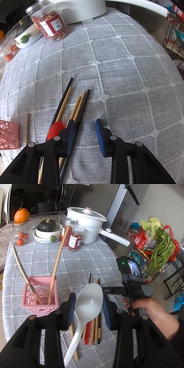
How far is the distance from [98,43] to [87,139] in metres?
0.192

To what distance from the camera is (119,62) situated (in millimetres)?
150

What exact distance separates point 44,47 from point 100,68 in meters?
0.193

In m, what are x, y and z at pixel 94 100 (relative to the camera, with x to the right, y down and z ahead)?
(0.005, 0.013, 0.134)

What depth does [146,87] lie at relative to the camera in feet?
0.411

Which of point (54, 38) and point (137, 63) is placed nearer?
point (137, 63)

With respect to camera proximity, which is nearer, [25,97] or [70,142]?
[70,142]

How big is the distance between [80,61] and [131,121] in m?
0.140

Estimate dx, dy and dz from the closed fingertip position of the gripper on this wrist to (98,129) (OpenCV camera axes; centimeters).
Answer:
(1.6, -0.4, -3.0)

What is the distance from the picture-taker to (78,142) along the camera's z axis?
11.5 centimetres

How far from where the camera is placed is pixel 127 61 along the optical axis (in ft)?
0.483

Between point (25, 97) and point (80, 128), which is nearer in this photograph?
point (80, 128)

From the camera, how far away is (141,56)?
0.480ft

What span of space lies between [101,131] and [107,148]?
0.026 metres

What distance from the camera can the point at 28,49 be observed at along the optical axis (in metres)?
0.240

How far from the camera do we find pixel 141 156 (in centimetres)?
4.6

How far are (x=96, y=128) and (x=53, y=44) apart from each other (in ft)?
0.796

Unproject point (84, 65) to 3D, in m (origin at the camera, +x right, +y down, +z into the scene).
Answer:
(-0.013, -0.051, 0.161)

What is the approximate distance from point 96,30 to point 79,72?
147mm

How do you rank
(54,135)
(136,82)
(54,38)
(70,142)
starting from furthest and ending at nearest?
(54,38), (136,82), (54,135), (70,142)

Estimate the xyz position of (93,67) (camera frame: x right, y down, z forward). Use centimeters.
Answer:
(0.4, -4.6, 15.6)

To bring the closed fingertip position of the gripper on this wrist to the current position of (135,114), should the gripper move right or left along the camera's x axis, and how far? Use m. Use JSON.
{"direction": "right", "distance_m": 0.074}

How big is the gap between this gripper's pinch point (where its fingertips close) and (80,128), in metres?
0.012

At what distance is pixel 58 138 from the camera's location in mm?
71

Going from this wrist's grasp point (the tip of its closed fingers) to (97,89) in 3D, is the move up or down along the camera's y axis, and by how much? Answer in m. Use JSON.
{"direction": "up", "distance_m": 0.051}

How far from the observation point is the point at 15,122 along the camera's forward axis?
0.487 feet

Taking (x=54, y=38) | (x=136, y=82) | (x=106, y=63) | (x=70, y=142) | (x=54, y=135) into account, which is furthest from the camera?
(x=54, y=38)
